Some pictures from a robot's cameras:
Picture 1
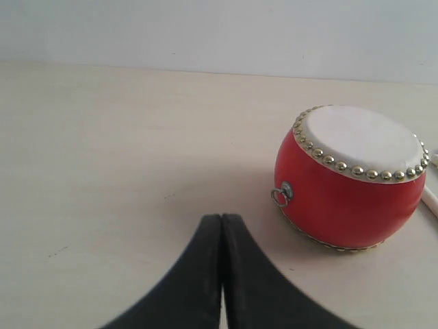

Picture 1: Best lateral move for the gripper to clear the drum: left.
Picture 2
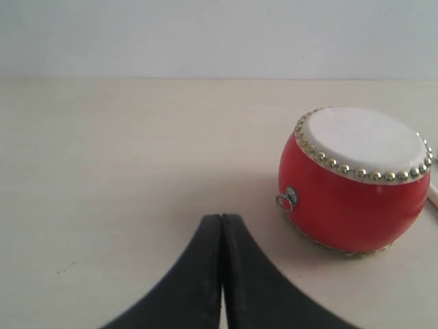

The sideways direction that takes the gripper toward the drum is right.
